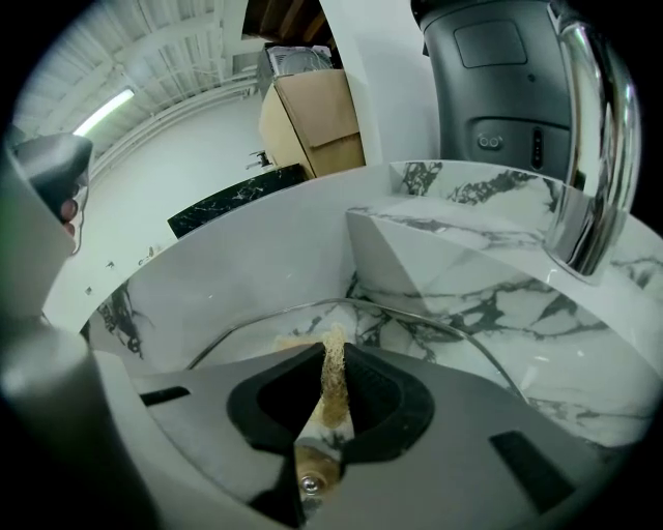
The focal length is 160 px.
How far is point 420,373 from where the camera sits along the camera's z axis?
6.1cm

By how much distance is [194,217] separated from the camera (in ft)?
1.325

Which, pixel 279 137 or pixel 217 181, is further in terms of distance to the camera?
pixel 217 181

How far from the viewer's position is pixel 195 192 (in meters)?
1.789

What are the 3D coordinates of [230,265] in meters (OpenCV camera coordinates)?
(-0.096, -0.001, 0.132)

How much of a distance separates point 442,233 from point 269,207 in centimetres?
13.8

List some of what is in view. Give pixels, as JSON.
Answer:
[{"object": "chrome faucet", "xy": [589, 155]}]

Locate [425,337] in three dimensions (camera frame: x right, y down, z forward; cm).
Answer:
(9.9, 7.7, 14.7)

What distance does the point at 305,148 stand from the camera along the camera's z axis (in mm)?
436

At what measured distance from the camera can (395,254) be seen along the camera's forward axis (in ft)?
0.441

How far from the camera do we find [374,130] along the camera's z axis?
0.399 metres

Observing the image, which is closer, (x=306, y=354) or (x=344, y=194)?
(x=306, y=354)

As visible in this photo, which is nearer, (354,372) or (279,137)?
(354,372)

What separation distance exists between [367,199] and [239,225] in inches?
5.56

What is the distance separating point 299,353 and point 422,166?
205 mm

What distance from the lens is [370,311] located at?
209mm

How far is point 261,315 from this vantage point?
0.563 feet

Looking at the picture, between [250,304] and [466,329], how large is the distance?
20.4 cm
